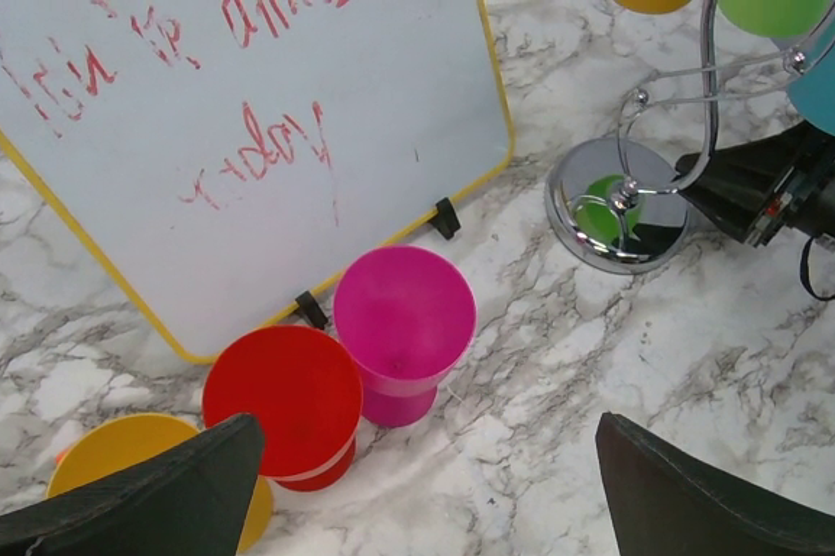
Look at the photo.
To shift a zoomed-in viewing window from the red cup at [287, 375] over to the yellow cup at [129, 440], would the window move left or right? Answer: left
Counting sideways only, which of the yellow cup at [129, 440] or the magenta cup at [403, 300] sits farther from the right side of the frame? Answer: the yellow cup
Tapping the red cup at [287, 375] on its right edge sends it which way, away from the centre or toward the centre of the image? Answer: away from the centre
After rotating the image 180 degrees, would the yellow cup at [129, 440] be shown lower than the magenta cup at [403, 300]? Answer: no
